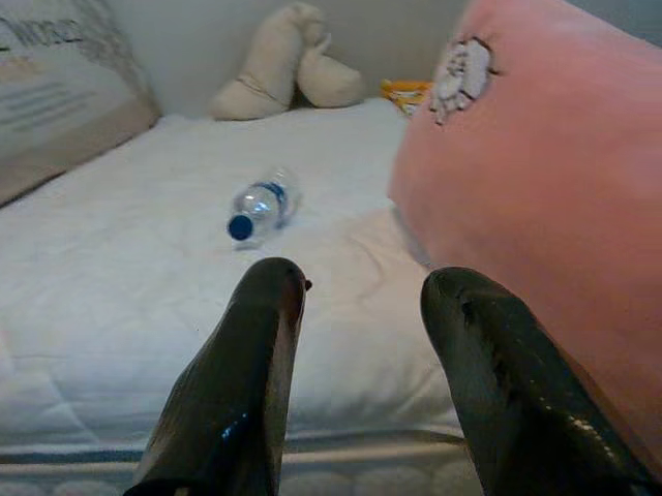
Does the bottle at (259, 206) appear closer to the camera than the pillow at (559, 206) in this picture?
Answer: no
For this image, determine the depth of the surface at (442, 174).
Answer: Around 0.373 metres.
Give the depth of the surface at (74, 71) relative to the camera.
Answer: It's about 1.046 metres away.
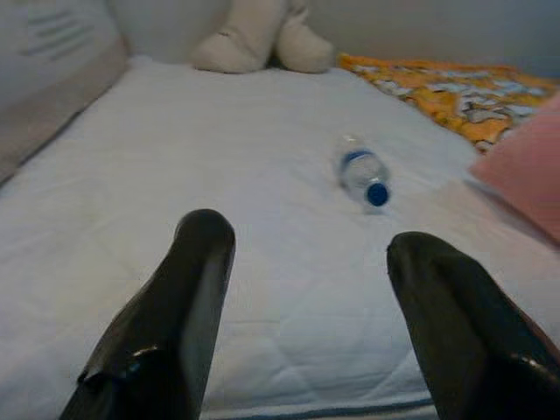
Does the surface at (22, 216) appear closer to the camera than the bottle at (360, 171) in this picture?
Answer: yes
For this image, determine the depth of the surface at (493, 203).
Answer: Around 0.534 metres.
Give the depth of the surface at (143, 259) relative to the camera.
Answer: It's about 0.376 metres away.
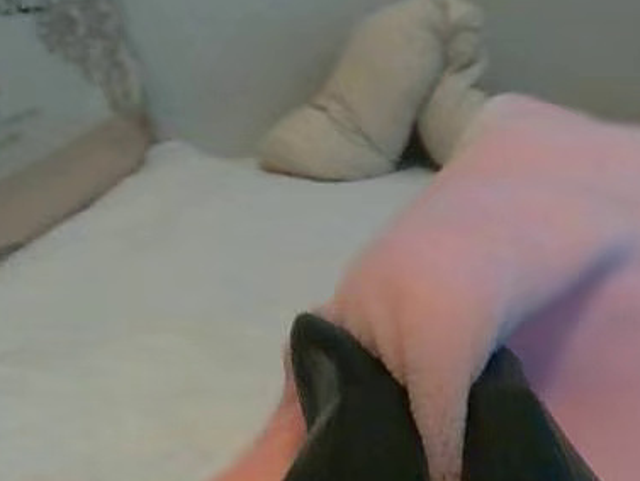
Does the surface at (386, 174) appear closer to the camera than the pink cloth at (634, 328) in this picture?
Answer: no
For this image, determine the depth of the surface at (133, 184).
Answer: Around 1.088 metres.
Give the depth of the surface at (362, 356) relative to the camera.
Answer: It's about 0.080 metres away.
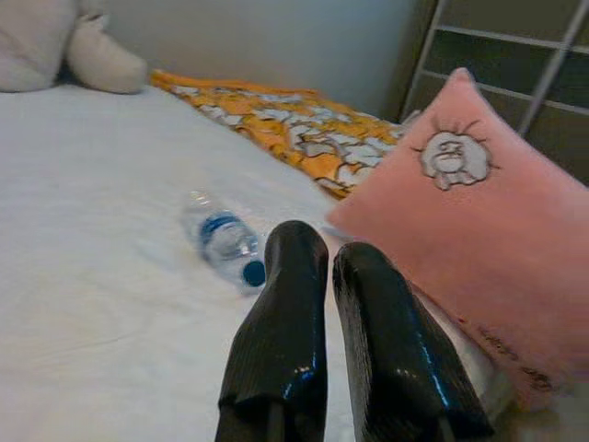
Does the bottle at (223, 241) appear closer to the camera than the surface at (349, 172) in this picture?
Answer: yes
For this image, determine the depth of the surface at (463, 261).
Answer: Around 0.464 metres.
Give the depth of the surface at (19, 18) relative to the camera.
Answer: It's about 0.886 metres away.
